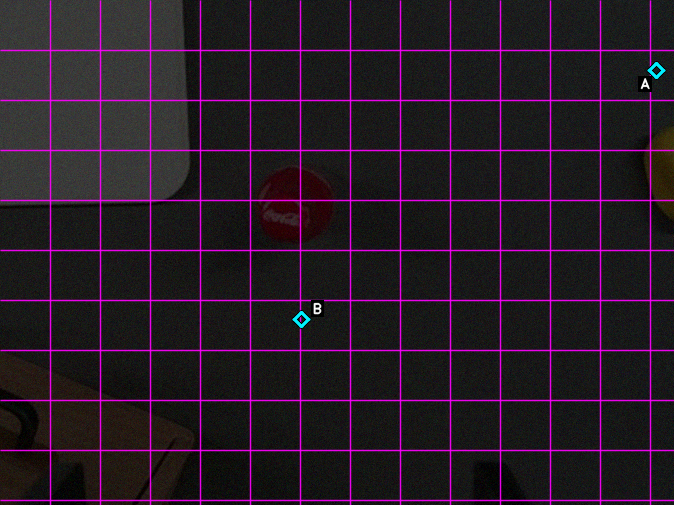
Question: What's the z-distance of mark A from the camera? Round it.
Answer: 53 centimeters

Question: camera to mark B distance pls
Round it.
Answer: 56 centimeters

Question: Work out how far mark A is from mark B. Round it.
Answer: 35 centimeters

